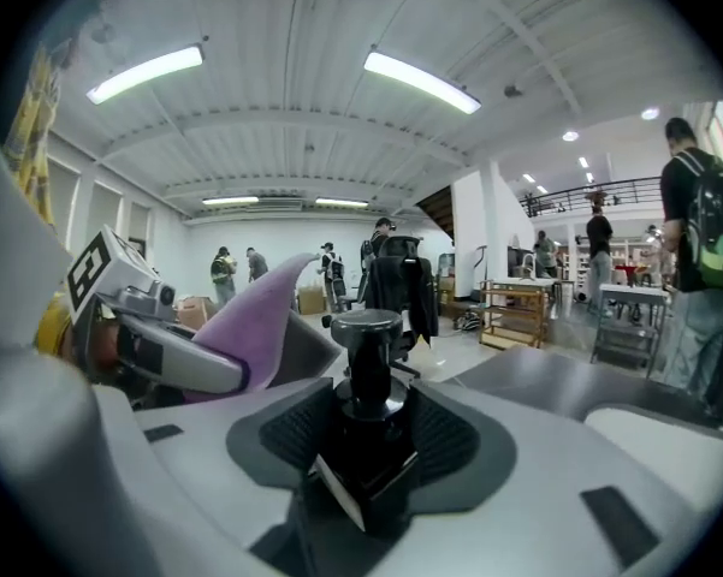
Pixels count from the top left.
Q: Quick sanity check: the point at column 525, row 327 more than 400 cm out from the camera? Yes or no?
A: No
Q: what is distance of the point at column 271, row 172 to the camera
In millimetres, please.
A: 2908 mm
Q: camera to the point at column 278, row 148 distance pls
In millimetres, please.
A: 2269 mm
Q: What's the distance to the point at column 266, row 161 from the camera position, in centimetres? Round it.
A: 255 cm
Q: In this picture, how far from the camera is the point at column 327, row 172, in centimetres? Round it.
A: 316 cm
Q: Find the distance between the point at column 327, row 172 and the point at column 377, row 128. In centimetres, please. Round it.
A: 151 cm
